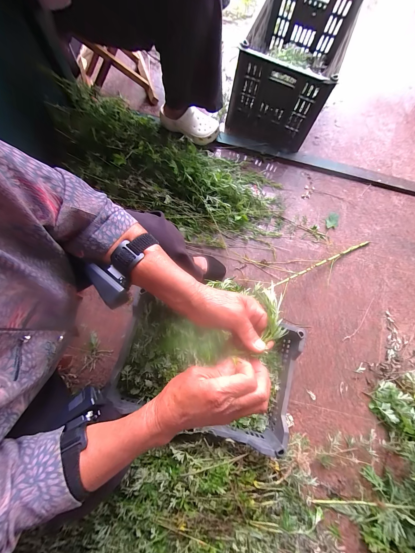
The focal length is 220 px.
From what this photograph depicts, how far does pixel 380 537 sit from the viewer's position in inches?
25.36

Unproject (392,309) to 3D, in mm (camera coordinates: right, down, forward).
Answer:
(697, 127, 869)

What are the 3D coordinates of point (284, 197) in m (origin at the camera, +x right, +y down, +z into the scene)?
(0.309, -0.318, 0.941)

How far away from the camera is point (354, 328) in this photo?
84.1 centimetres

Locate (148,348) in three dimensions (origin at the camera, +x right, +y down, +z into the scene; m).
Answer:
(-0.179, 0.217, 0.661)

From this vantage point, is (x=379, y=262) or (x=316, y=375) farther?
(x=379, y=262)

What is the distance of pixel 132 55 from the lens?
91.2cm

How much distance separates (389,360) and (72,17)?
4.824ft

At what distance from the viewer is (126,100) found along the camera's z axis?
903mm

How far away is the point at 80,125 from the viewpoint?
804 mm

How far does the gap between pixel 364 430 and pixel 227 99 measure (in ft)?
4.401

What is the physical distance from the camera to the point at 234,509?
0.618 m

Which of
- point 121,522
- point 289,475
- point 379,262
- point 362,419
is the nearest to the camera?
point 121,522

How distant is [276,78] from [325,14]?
33.0 centimetres

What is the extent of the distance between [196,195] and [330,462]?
38.94 inches

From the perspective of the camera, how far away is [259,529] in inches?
24.51

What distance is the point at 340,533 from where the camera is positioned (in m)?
0.673

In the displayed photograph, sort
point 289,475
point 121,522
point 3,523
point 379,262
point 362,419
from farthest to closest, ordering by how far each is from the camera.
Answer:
point 379,262
point 362,419
point 289,475
point 121,522
point 3,523

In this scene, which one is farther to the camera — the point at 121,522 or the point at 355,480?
the point at 355,480

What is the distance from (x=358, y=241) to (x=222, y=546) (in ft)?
3.566

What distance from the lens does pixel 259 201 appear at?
2.931 feet

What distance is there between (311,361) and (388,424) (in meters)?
0.305

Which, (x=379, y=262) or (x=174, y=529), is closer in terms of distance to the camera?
(x=174, y=529)
